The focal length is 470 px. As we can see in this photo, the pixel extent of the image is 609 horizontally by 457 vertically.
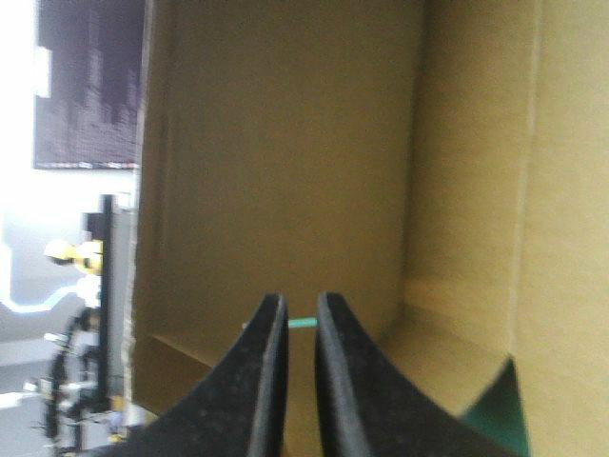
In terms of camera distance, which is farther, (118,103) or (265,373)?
(118,103)

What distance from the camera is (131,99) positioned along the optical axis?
474.6 cm

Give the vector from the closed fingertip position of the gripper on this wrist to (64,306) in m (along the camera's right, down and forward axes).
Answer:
(-2.018, 0.831, 3.931)

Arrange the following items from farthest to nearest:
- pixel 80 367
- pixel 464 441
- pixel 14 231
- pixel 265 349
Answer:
pixel 14 231 > pixel 80 367 > pixel 265 349 > pixel 464 441

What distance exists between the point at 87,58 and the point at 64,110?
539 mm

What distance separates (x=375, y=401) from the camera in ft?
0.236

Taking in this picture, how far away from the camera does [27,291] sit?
12.838 feet

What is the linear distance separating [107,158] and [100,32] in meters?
1.191

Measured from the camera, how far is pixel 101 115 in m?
4.641

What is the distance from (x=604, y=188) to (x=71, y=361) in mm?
2400

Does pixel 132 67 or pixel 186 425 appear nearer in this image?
pixel 186 425

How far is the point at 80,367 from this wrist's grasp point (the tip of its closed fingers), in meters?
2.398

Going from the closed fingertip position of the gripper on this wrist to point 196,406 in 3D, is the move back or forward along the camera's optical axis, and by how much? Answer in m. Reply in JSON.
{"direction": "back", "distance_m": 0.050}

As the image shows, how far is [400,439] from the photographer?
0.201 ft

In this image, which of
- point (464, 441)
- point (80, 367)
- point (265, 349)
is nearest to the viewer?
point (464, 441)

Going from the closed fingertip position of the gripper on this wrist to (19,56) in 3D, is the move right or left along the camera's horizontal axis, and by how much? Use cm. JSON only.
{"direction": "left", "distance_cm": 243.5}

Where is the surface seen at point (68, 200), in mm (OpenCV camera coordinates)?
(-2027, -41, 4151)

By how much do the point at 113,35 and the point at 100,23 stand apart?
0.150 metres

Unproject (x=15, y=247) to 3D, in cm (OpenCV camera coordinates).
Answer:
(-231.7, 34.2, 386.7)

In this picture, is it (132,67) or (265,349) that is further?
(132,67)

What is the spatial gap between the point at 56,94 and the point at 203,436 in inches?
197.62

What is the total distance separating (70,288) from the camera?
160.43 inches

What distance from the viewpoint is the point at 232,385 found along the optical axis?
3.01 inches

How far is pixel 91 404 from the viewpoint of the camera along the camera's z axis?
6.654 ft

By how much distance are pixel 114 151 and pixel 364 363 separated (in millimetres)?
5074

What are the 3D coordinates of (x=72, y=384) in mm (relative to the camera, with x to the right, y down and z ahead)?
(-1029, 809, 2147)

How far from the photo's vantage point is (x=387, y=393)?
74 mm
